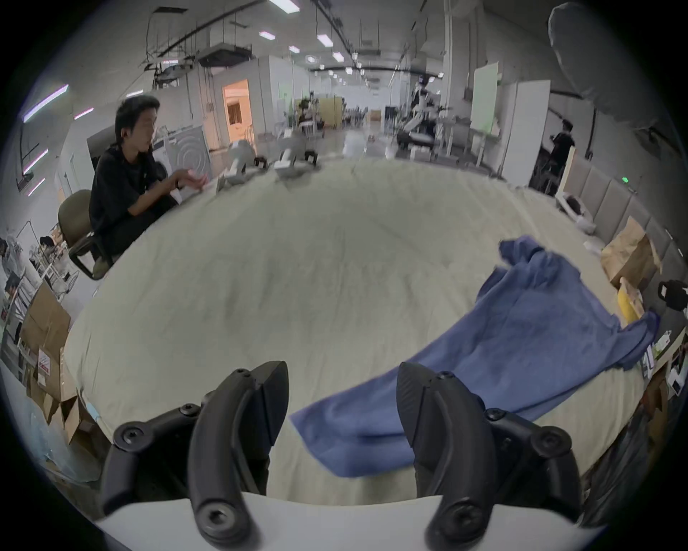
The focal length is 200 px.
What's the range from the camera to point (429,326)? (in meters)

Looks like 0.257 meters.

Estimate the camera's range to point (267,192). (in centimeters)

Depth: 60.1 centimeters.

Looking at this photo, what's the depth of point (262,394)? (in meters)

Looks like 0.075 meters.

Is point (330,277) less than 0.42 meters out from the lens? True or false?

true

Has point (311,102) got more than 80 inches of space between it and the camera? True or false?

true

